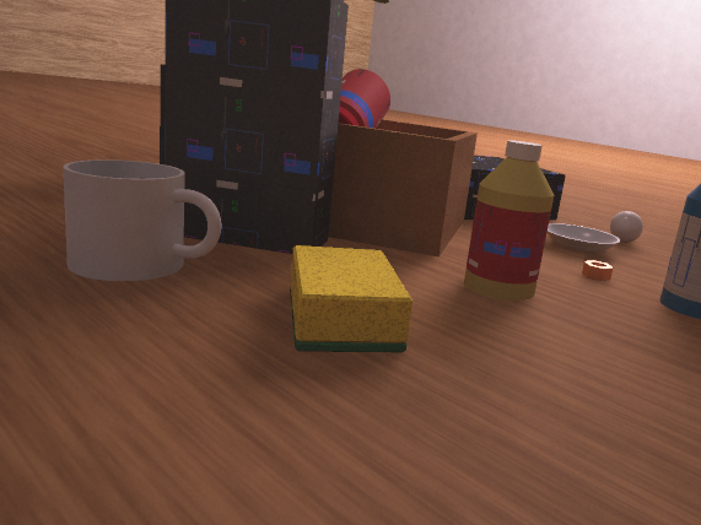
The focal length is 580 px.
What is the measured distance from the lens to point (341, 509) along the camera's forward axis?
0.231 m

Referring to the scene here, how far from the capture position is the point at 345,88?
24.89 inches

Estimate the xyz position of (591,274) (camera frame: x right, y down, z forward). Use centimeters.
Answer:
(24.8, 1.2, 57.0)

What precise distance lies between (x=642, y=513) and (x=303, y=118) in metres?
0.402

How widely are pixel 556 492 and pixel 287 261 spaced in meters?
0.335

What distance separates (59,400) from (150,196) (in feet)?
0.610

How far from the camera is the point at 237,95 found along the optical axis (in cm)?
52.4

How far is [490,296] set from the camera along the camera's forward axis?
1.602 ft

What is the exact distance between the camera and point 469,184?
0.774m

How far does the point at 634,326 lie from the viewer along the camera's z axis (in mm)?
450

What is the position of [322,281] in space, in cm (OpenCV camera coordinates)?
(-1.7, 1.2, 37.5)

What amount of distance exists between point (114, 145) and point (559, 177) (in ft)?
2.561

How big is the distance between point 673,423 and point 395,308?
174 millimetres

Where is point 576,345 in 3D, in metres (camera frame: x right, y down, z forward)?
(0.165, 0.060, 0.404)

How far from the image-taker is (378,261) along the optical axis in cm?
42.8

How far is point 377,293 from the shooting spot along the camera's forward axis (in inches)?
14.27

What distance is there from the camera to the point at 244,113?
52.7 centimetres
